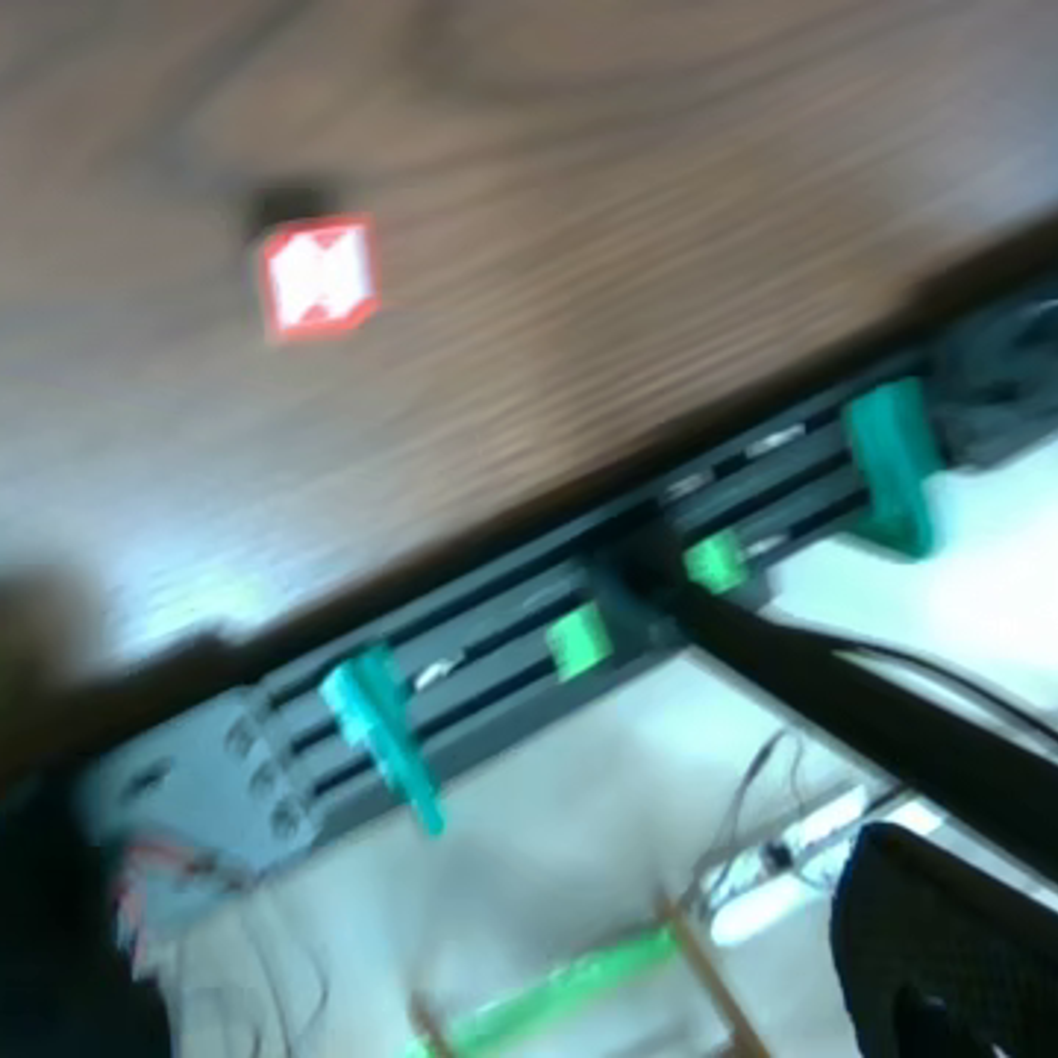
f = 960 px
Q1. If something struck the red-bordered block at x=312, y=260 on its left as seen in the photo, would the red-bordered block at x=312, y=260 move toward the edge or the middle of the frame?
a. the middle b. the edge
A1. a

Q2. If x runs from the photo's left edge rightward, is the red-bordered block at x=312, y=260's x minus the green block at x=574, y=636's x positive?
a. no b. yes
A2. a

